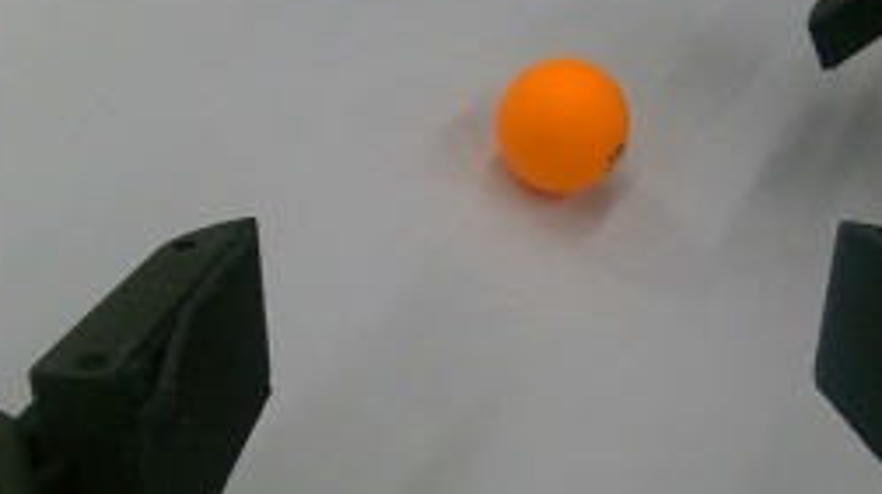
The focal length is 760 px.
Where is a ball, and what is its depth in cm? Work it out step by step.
Pixel: (565, 127)
Endpoints: (561, 57), (561, 197)
Span in the image = 197 - 57 = 140 px
Physical span ~ 4.1 cm
Distance from the camera = focal length * physical span / span in the image = 760 * 4.1 / 140 = 22.3 cm
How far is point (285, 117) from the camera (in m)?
0.240
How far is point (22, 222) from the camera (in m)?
0.199
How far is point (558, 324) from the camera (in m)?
0.212
